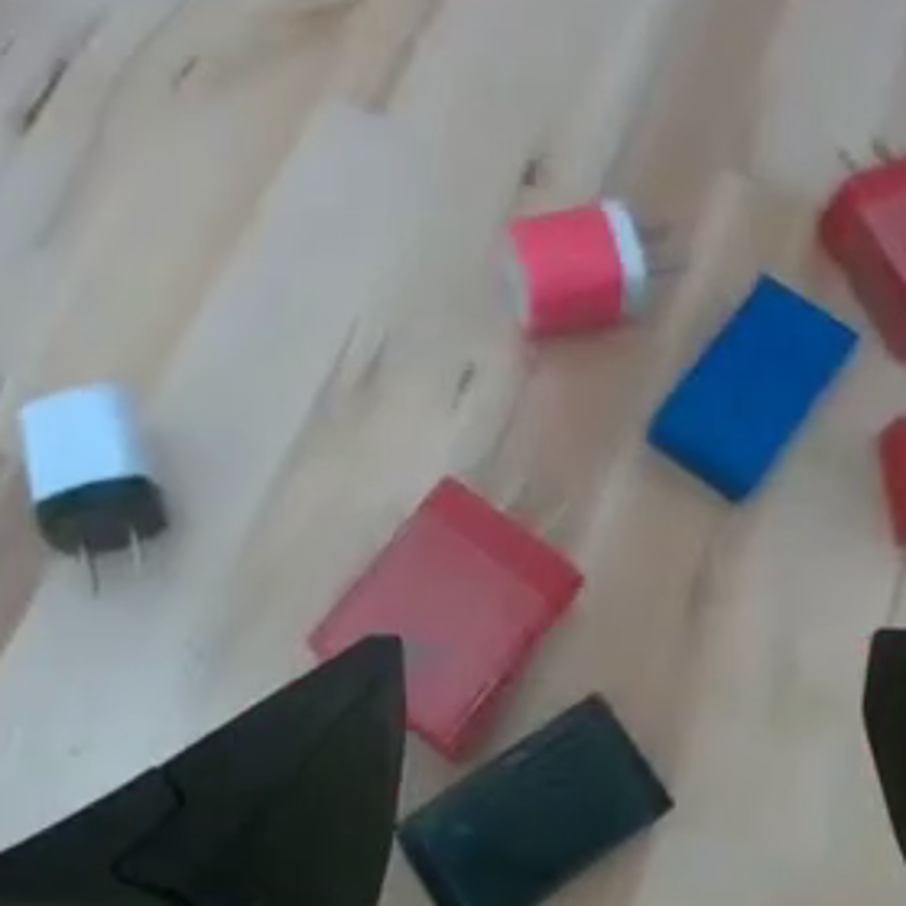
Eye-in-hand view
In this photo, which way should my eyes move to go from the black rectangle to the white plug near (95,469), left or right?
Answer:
Left
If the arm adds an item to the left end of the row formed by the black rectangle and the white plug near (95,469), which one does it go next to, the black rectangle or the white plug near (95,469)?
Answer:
The white plug
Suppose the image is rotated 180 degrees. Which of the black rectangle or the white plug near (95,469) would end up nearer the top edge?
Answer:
The black rectangle
